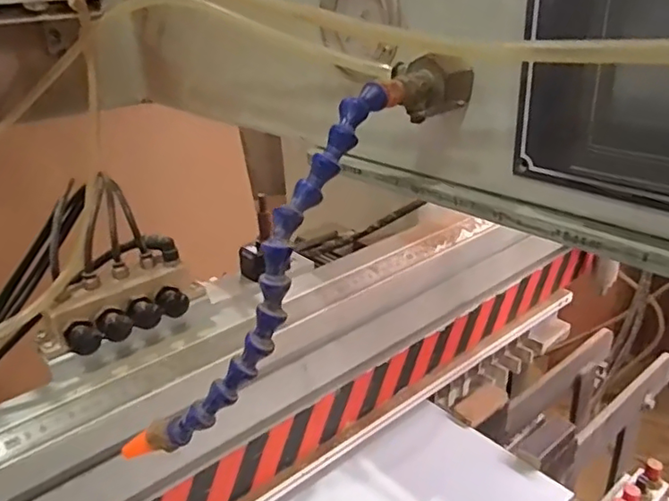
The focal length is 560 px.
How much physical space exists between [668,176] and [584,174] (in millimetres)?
38

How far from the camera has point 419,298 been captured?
0.630m

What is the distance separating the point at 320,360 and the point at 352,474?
0.147m

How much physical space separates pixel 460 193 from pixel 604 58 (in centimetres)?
13.7

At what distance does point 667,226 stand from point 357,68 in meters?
0.220

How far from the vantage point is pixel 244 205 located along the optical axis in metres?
0.815

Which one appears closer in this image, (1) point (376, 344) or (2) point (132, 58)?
(1) point (376, 344)

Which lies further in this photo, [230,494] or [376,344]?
[376,344]

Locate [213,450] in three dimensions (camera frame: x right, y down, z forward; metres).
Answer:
(-0.108, 0.179, 0.505)

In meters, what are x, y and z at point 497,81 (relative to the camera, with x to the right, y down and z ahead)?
(0.091, -0.094, 0.315)

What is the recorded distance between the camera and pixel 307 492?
0.592 meters

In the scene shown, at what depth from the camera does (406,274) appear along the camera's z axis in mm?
604

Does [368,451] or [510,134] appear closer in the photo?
[510,134]

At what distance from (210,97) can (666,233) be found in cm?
45.6

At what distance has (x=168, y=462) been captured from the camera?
478 mm

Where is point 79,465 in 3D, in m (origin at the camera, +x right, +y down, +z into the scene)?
(-0.192, 0.161, 0.424)

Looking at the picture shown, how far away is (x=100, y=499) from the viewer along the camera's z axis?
0.444 meters

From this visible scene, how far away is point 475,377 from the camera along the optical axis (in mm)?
814

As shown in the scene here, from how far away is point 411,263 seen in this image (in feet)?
1.996

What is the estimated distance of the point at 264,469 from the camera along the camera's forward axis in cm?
55.1

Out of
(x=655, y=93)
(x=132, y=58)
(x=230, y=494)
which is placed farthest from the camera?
(x=132, y=58)

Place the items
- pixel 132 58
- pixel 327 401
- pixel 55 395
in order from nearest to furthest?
pixel 55 395 → pixel 327 401 → pixel 132 58

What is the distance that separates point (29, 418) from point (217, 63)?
13.81 inches
